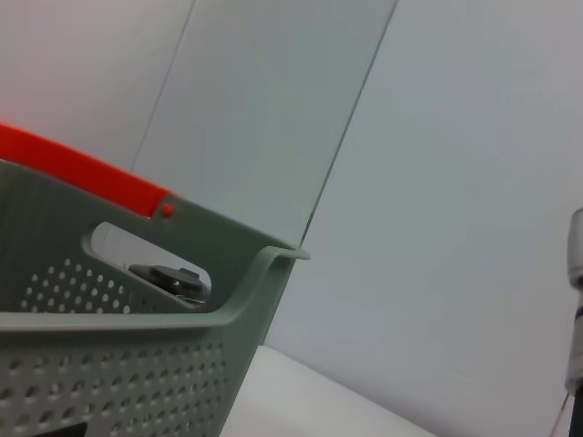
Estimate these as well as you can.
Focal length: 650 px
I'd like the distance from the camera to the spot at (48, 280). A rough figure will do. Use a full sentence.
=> The estimated depth of the spot at (48, 280) from the camera is 18 inches.
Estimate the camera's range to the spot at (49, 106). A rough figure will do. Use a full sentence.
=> Measured from the camera, the spot at (49, 106) is 19 inches away.
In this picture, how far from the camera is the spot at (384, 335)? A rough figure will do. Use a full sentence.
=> The camera is separated from the spot at (384, 335) by 34 inches.
